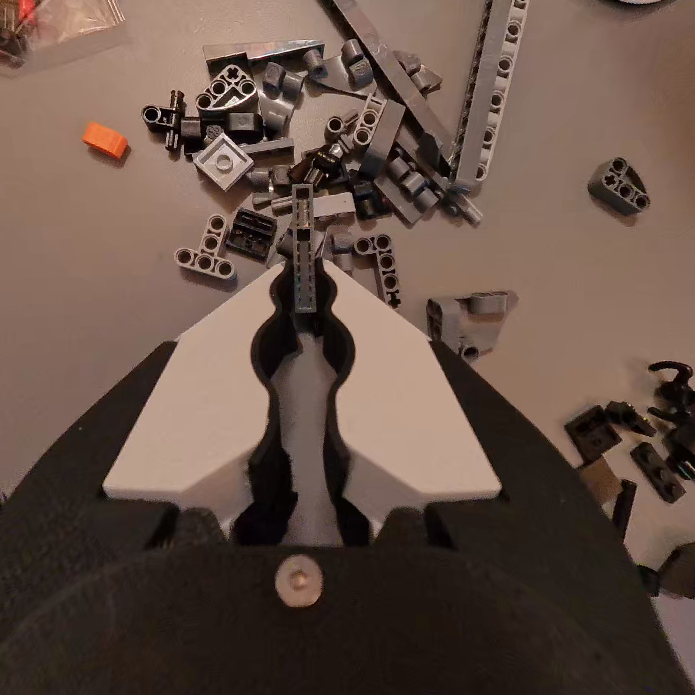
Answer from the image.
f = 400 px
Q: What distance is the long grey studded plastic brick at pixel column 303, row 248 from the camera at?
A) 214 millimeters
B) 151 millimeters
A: B
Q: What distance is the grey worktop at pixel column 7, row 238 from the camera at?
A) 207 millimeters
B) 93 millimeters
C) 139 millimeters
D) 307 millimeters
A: C
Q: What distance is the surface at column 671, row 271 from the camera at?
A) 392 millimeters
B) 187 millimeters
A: B
